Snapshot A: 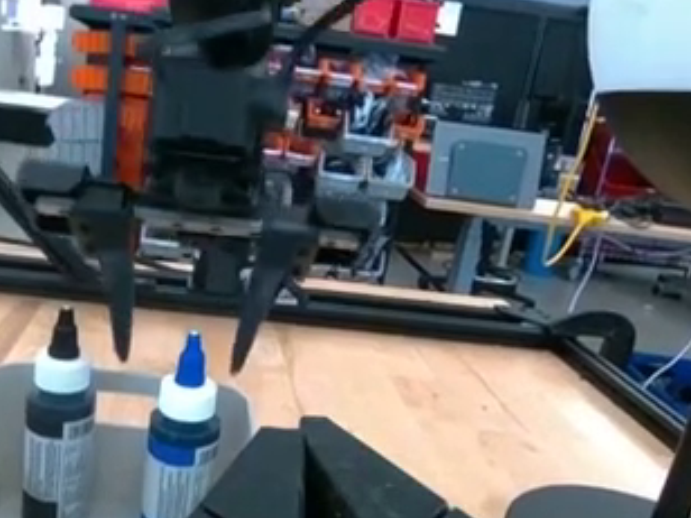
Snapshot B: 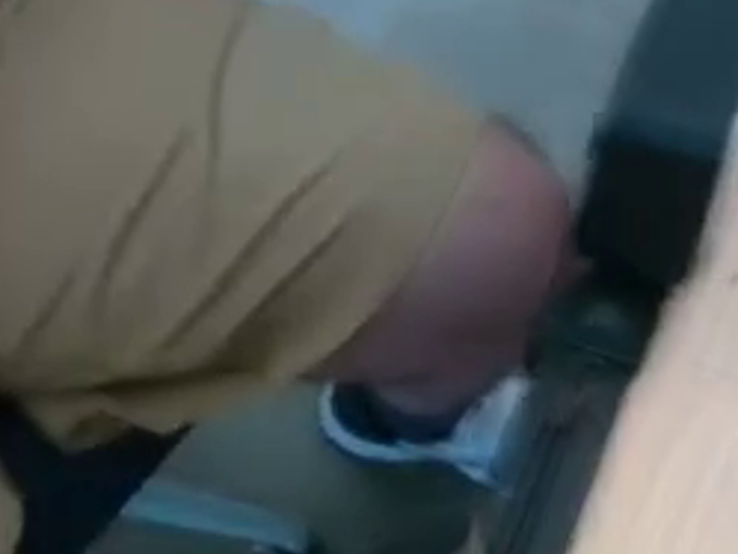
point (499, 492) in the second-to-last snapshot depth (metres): 0.49
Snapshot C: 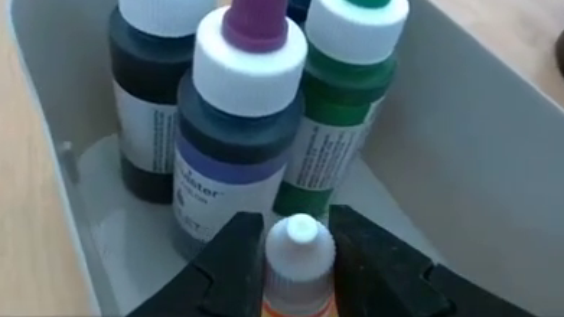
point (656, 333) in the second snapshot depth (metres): 0.20
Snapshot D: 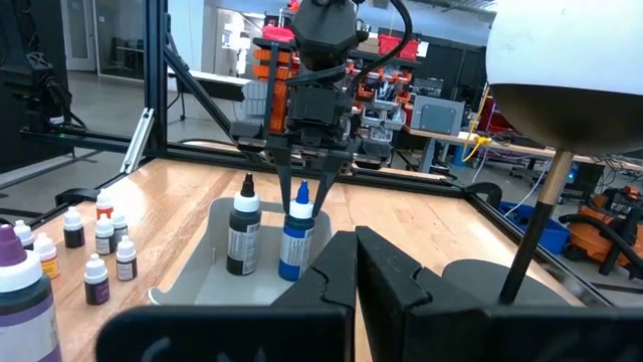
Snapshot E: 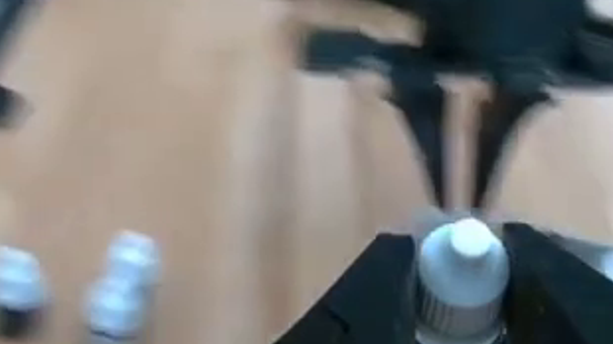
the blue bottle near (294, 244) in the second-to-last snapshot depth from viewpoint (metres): 0.37
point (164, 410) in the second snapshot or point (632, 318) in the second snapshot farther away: point (164, 410) in the second snapshot
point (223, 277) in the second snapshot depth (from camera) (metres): 0.52
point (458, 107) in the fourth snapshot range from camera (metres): 2.23
